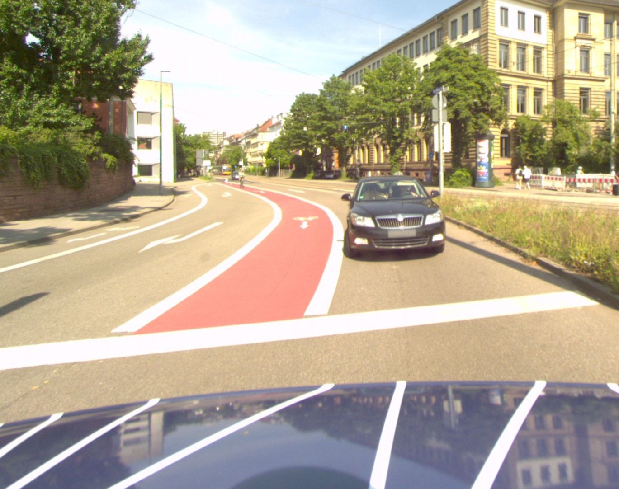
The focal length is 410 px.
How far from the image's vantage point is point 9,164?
15569mm

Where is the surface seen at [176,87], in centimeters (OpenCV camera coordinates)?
(-1770, -2180, 5976)

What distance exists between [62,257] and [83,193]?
34.1ft

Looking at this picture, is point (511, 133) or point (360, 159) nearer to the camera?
point (511, 133)

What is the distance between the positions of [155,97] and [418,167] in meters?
36.5

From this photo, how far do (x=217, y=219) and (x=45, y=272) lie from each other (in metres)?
7.62

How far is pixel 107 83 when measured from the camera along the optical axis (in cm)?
2322

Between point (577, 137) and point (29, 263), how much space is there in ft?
120

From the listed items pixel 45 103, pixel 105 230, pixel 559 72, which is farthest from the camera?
pixel 559 72

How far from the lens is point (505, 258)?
6983 mm

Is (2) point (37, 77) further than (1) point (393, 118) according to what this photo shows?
No

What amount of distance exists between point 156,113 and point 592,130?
177 feet

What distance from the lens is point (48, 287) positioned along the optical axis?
7.77 m

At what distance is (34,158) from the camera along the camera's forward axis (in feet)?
53.9

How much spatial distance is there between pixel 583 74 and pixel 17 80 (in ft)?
151

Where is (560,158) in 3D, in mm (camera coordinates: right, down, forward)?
(23332, -7643, 33687)

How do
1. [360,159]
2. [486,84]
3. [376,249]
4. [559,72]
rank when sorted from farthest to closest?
1. [360,159]
2. [559,72]
3. [486,84]
4. [376,249]

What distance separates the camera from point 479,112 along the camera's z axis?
31953 millimetres

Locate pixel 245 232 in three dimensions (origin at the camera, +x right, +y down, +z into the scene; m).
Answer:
(-1.66, -0.39, 12.60)

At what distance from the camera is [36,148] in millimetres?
17477

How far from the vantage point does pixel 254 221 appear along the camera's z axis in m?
15.3

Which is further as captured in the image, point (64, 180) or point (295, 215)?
point (64, 180)

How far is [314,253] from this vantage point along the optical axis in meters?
8.85
